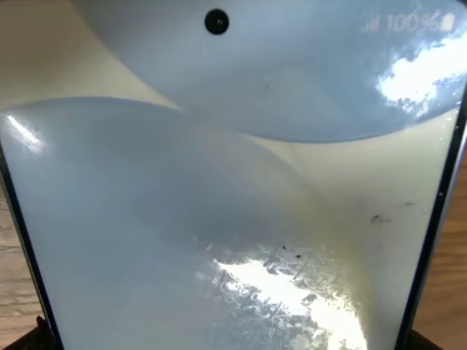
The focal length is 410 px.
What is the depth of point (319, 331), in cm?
8.2
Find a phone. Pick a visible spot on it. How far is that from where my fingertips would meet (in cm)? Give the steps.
Where the fingertips would meet: pixel (228, 347), depth ≈ 9.5 cm
Phone: pixel (227, 120), depth ≈ 6.3 cm
Ahead = object depth - fingertip depth = 6.3 - 9.5 = -3.2 cm
Right of the fingertips ≈ 0.0 cm
Down from the fingertips ≈ -4.7 cm
Straight-line distance = √(ahead² + right² + down²) = √((-3.2)² + 0.0² + (-4.7)²) = 5.7 cm
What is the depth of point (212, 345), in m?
0.09
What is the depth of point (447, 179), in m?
0.07
